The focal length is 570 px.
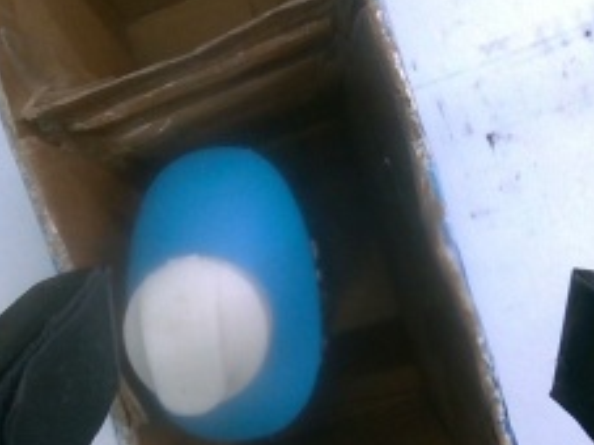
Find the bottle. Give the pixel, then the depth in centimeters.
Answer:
(231,302), 12.0 centimeters

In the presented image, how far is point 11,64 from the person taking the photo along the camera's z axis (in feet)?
0.539

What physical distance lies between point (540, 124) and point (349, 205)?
0.368 feet

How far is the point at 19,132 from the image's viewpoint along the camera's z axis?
15.6 cm

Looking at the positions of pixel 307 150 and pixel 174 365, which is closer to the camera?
pixel 174 365

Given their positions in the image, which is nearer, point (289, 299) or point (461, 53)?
point (289, 299)

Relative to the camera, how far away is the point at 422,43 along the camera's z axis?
318mm

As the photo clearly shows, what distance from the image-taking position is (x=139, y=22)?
320mm

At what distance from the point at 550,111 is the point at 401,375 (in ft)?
0.540

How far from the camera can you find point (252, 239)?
142 millimetres

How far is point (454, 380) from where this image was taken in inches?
7.31

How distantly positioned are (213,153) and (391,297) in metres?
0.173

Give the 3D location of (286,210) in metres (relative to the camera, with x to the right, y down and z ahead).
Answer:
(-0.003, -0.003, 0.156)

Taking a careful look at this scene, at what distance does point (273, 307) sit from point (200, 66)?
8.5 centimetres

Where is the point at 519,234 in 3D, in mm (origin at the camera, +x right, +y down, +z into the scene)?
(121, 7, 312)

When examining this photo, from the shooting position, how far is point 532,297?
310 millimetres

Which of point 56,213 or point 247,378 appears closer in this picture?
point 247,378

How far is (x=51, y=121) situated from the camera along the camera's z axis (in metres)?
0.169
